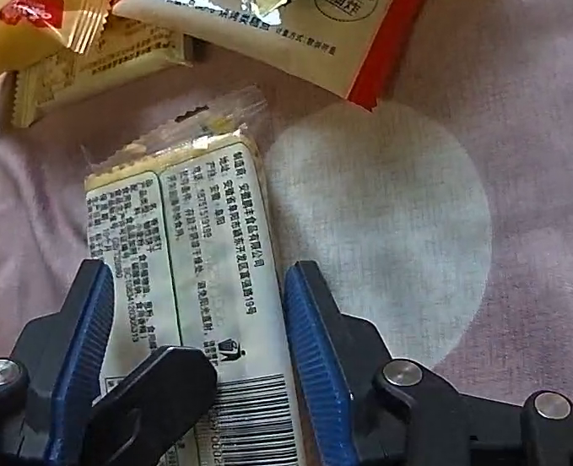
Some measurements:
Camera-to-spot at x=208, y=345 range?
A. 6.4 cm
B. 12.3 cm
B
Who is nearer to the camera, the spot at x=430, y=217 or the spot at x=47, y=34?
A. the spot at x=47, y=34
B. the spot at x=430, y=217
B
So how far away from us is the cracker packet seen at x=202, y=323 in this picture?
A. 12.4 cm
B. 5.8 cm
A
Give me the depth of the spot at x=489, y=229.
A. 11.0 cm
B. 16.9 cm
A
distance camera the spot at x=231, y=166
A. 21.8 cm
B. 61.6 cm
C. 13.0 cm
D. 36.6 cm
C
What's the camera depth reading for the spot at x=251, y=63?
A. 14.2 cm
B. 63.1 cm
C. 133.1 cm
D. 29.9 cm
A
